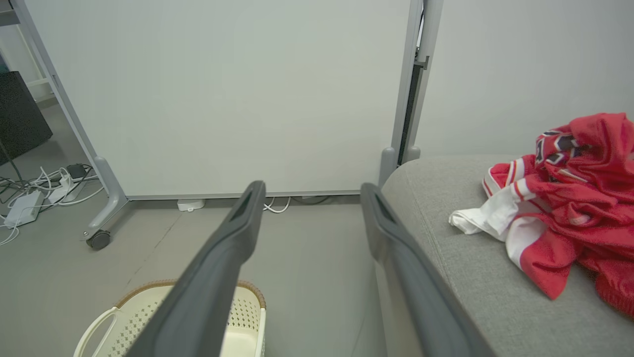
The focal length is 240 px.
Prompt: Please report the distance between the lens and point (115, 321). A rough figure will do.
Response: 0.43 meters

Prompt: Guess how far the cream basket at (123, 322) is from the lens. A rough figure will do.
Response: 0.44 meters

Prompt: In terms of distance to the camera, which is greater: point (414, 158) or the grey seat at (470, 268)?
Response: Point (414, 158)

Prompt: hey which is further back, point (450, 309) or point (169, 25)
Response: Point (169, 25)

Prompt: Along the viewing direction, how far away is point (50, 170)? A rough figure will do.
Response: 1.22 meters

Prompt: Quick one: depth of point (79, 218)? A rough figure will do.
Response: 0.89 meters

